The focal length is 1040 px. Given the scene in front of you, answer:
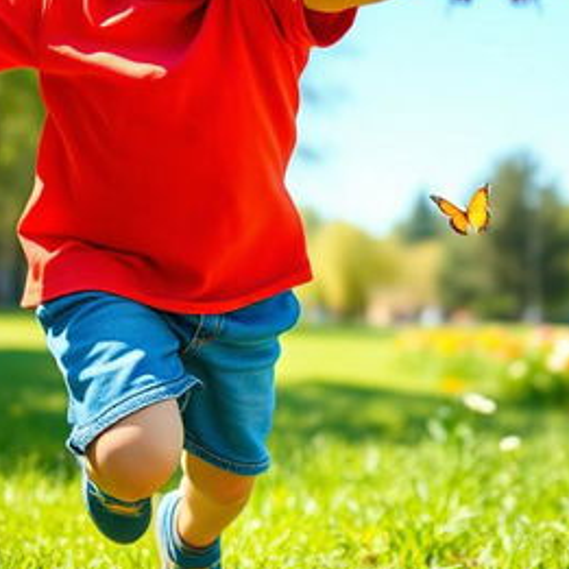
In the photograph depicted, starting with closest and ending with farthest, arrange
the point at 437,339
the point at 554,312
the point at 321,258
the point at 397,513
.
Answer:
the point at 397,513 → the point at 437,339 → the point at 321,258 → the point at 554,312

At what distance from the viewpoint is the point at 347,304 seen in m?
50.4

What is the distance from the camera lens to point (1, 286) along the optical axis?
141 ft

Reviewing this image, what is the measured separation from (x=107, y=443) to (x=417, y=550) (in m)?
1.19

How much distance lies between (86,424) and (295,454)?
8.01ft

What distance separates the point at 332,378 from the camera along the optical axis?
1138cm

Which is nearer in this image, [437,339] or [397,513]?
[397,513]

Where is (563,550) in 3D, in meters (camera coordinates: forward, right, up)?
(3.08, 0.83, -0.78)

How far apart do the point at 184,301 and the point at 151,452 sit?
0.40 m

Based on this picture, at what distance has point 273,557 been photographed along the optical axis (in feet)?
10.4

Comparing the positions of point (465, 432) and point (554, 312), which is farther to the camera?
point (554, 312)

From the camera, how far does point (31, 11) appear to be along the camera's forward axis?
2584 millimetres

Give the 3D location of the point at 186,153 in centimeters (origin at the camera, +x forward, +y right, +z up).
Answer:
(248, -23, 31)

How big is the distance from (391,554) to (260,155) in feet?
4.47

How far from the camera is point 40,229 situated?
2.63 meters

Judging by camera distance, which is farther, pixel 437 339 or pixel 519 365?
pixel 437 339

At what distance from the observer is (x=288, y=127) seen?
8.61 feet

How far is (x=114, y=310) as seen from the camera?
2479 millimetres

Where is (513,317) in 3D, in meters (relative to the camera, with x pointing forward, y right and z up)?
(62.77, 14.00, -1.99)

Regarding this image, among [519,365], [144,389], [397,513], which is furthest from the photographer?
[519,365]

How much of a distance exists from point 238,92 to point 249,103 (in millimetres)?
38

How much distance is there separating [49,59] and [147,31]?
0.84 ft

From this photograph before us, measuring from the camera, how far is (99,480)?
7.93 feet
